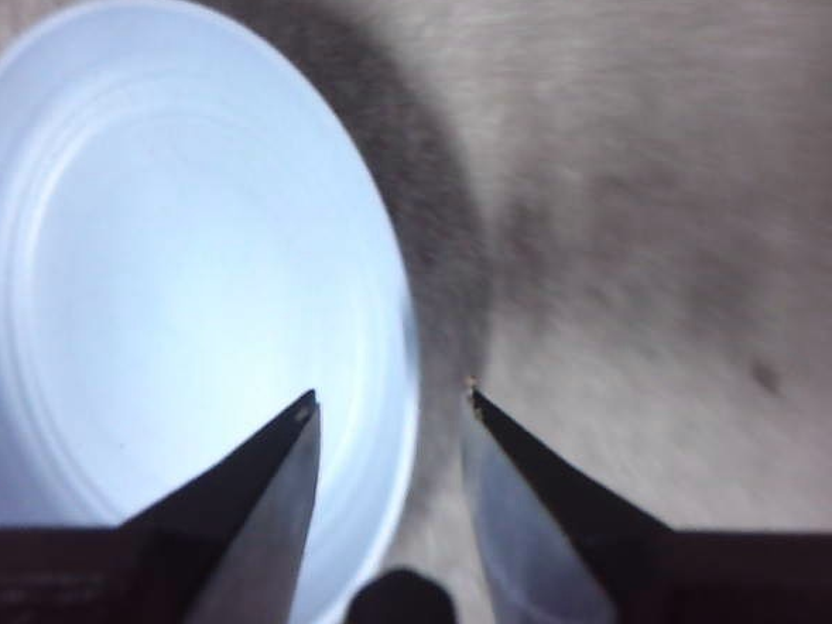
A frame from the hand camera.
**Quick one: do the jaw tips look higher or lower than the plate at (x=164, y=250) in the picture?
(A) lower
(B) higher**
A

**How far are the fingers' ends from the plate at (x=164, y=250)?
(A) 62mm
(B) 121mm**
B

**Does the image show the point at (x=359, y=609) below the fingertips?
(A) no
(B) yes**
B

